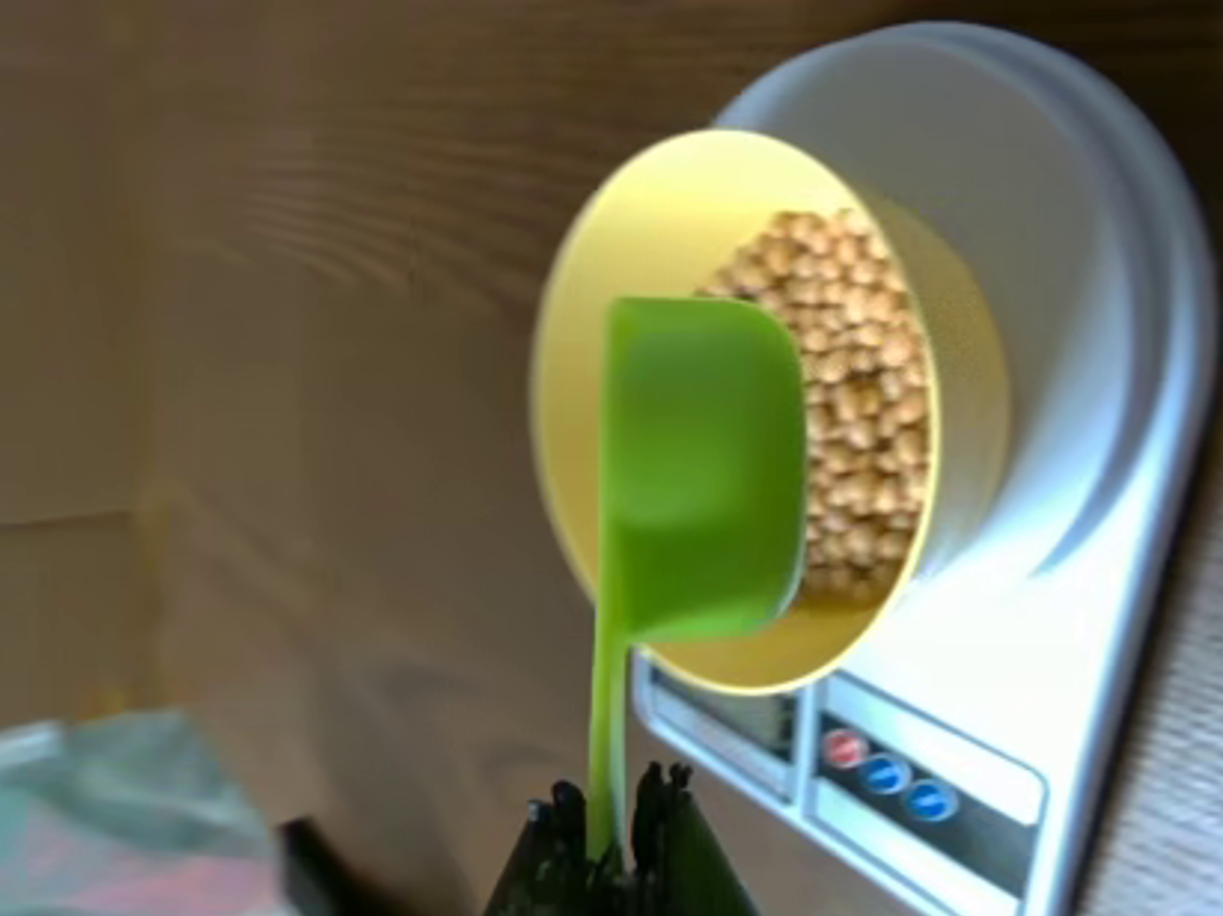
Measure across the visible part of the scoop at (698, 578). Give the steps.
Real span ≈ 2.2 cm
Endpoints: (602, 575), (795, 583)
Span in pixels = sqrt((795 - 602)^2 + (583 - 575)^2) = 193 px
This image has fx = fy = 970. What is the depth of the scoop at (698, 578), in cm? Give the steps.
Depth = focal length * real span / span in pixels = 970 * 2.2 / 193 = 11.1 cm
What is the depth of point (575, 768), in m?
0.41
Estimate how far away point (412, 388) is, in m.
0.47
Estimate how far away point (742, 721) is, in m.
0.30
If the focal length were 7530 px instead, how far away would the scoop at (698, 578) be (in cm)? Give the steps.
Depth = focal length * real span / span in pixels = 7530 * 2.2 / 193 = 85.8 cm
